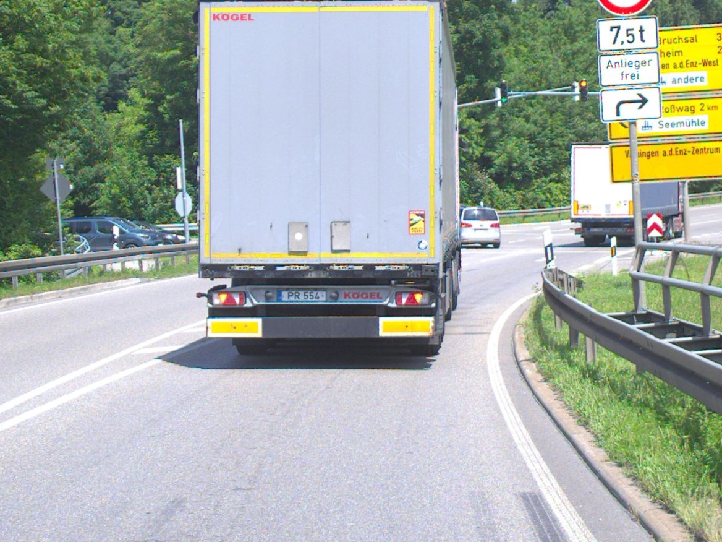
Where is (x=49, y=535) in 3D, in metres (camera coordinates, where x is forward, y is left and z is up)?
(10.48, 1.54, -1.30)

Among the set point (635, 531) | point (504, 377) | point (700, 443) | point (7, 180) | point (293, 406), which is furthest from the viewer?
point (7, 180)

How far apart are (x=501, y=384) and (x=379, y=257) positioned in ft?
7.94

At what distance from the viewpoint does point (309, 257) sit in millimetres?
21698

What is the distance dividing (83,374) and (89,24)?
1087 inches

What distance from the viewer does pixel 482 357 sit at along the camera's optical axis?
24.1 meters

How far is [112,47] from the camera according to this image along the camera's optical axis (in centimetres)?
5225

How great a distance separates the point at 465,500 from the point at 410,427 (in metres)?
4.11

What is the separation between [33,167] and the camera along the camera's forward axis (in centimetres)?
5282

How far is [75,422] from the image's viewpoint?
53.9ft

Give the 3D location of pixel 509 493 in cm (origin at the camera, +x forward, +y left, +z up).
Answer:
(1221, -86, -127)

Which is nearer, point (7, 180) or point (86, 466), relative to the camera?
point (86, 466)

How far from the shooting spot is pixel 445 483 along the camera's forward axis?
12.7m

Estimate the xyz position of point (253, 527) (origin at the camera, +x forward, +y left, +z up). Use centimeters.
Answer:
(1069, 54, -128)

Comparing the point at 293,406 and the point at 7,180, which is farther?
the point at 7,180

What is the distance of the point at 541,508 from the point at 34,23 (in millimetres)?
37884

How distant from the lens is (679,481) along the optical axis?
11.1m

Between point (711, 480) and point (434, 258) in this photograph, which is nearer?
point (711, 480)

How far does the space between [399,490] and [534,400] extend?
20.4ft

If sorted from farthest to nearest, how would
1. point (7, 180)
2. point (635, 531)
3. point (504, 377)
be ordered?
1. point (7, 180)
2. point (504, 377)
3. point (635, 531)

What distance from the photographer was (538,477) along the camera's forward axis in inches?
506

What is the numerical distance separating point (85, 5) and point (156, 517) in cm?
3835

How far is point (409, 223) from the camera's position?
21.6m
